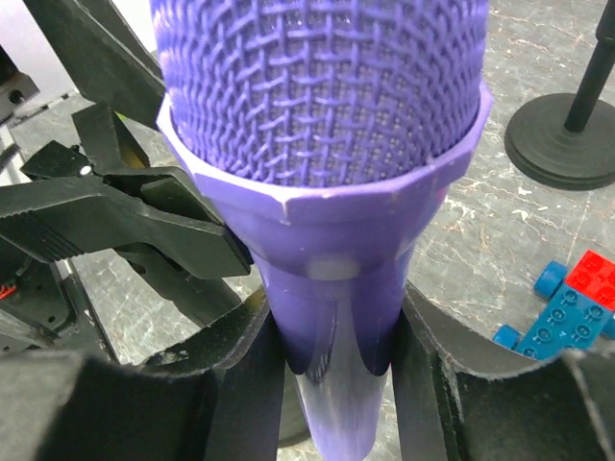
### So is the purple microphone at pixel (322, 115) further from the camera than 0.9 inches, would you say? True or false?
true

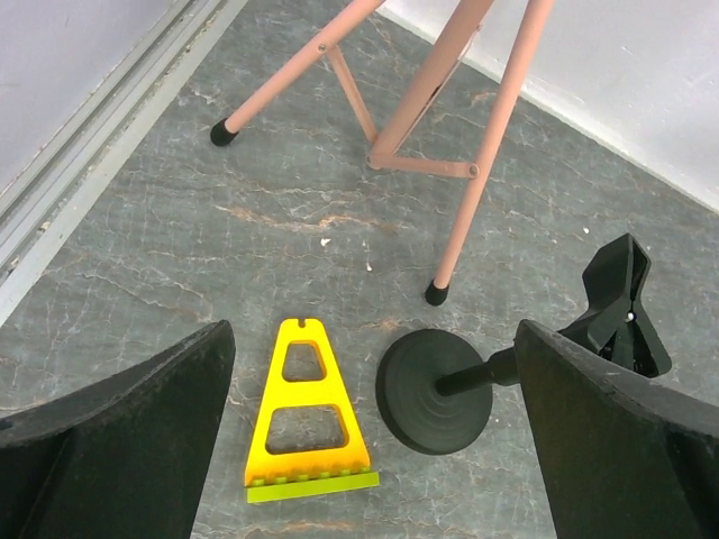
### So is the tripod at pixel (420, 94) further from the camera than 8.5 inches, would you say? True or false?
true

